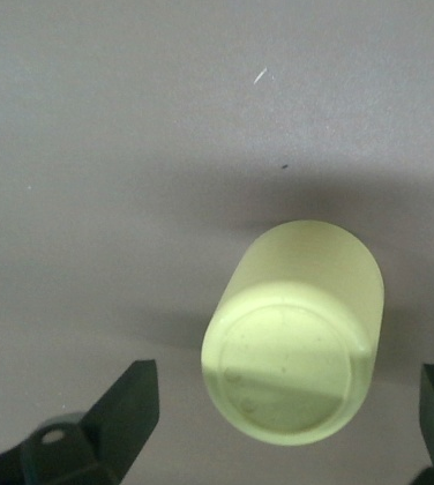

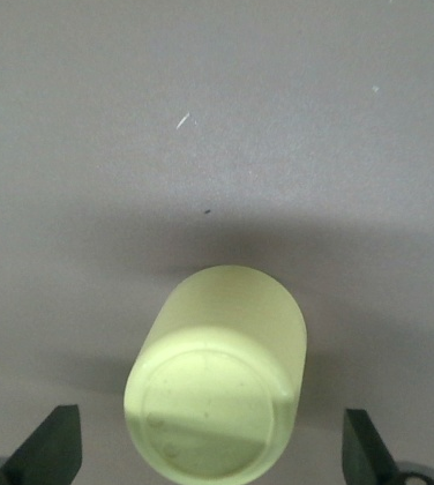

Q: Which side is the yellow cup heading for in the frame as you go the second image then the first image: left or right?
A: Right
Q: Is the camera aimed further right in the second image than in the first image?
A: Yes
